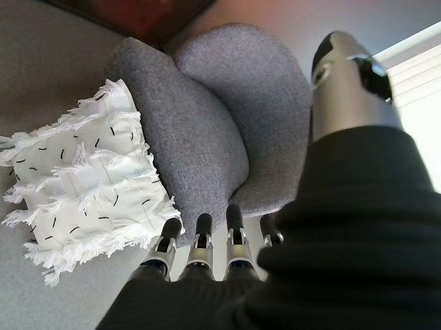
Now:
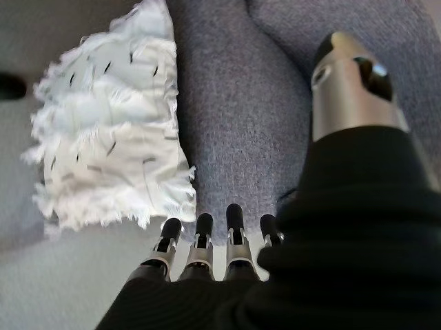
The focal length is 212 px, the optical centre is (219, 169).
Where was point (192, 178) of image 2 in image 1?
[174, 204]
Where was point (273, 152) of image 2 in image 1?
[219, 169]
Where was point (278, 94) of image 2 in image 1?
[211, 125]
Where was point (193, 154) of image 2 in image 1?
[169, 186]
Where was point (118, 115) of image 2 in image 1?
[114, 175]
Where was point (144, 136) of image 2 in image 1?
[137, 185]
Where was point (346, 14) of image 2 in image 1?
[243, 62]
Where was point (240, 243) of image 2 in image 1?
on the gripper
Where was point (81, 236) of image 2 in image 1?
[76, 274]
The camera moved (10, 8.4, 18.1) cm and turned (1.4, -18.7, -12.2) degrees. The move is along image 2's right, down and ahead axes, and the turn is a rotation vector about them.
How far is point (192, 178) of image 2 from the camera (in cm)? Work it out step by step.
In image 1: (174, 204)
Lens distortion: small
Without the rotation = (174, 204) rotated by (-1.4, 18.7, 12.2) degrees = (237, 206)
Disparity in x = 237 - 192 = 45 px
Pixels from centre = 237 - 219 = 18 px
Depth = (focal length * move right - pixels from centre * move ahead) / disparity = (212 * 10 - 18 * 18.1) / 45 = (2120 - 325.8) / 45 = 1794.2 / 45 = 39.9 cm
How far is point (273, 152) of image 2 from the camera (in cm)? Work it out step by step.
In image 1: (219, 169)
Lens distortion: small
Without the rotation = (219, 169) rotated by (-1.4, 18.7, 12.2) degrees = (290, 182)
Disparity in y = 182 - 152 = 30 px
Pixels from centre = 182 - 169 = 13 px
Depth = (focal length * move down - pixels from centre * move ahead) / disparity = (212 * 8.4 - 13 * 18.1) / 30 = (1780.8 - 235.3) / 30 = 1545.5 / 30 = 51.5 cm
